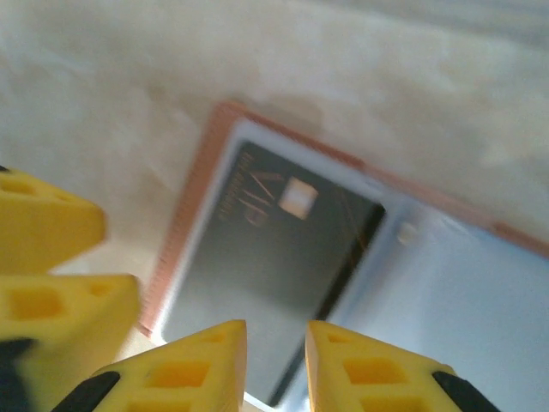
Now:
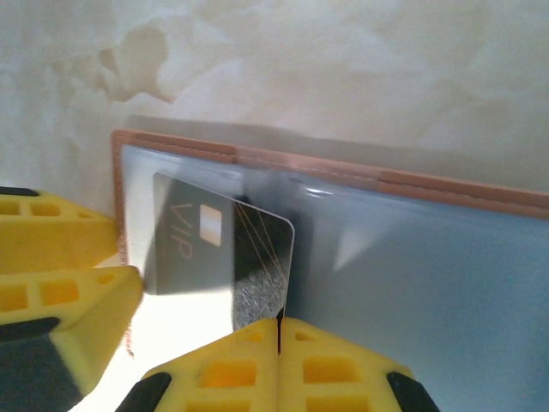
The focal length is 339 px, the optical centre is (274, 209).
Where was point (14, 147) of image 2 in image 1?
[50, 152]
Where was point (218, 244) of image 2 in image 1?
moved
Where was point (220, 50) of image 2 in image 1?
[388, 151]
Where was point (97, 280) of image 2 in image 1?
moved
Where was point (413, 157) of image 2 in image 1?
out of view
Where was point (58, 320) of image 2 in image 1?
on the gripper
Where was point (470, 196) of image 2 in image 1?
out of view
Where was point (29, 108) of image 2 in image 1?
[92, 119]
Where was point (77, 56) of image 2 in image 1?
[191, 90]
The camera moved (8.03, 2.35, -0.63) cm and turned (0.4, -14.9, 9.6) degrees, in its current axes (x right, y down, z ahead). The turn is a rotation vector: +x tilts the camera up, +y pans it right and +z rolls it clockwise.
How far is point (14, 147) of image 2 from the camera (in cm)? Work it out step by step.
Match in image 1: (50, 152)
Lens distortion: small
Without the rotation = (50, 152) rotated by (-0.4, 14.9, -9.6) degrees = (155, 188)
Parallax in x = 155 - 14 = 141 px
Pixels from centre = 155 - 274 = -119 px
Depth = (focal length * move right - pixels from centre * move ahead) / parallax = (339 * 8.03 - (-119) * (-0.63)) / 141 = (2722.17 - 74.97) / 141 = 2647.2 / 141 = 18.8 cm
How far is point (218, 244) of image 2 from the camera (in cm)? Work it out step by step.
Match in image 1: it moved, so can't triangulate
Estimated depth ~ 10.1 cm
